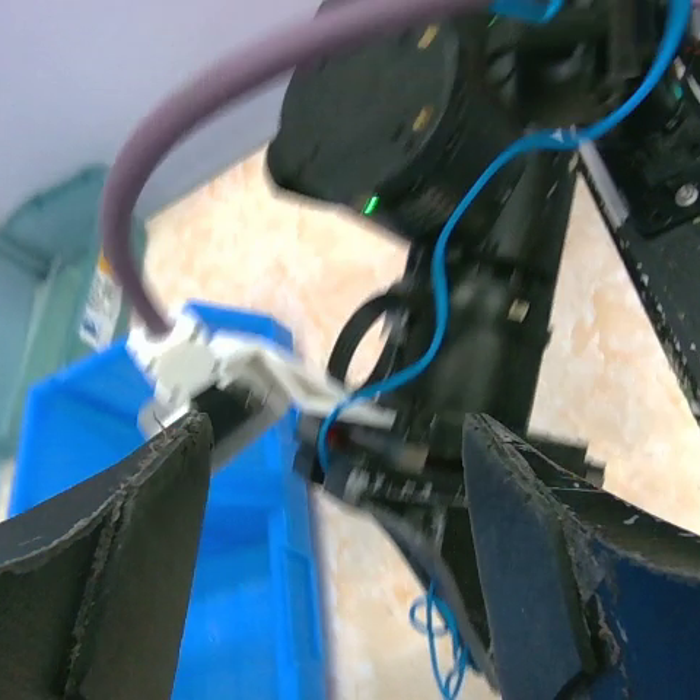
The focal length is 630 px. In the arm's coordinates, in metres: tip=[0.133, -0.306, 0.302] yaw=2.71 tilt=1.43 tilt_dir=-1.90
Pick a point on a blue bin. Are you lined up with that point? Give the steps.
Blue bin: pixel (254, 642)
Where the gripper would land, going straight down: (632, 593)
Offset right in the image ~ -0.265 m
Offset up in the image ~ -0.013 m
Image right, in the arm's axes = (cos(yaw), sin(yaw)) = (cos(2.71), sin(2.71)) = (-0.908, 0.418)
Image up, in the arm's axes = (-sin(yaw), cos(yaw)) = (-0.418, -0.908)
Move = offset right * image right + offset up * image up = -0.265 * (-0.908, 0.418) + (-0.013) * (-0.418, -0.908) = (0.246, -0.099) m
New position = tip + move = (0.133, -0.306) + (0.246, -0.099) = (0.379, -0.405) m
Distance to move = sqrt(0.246**2 + (-0.099)**2) = 0.265 m
Lined up (within 0.02 m)? 0.265 >= 0.02, so no
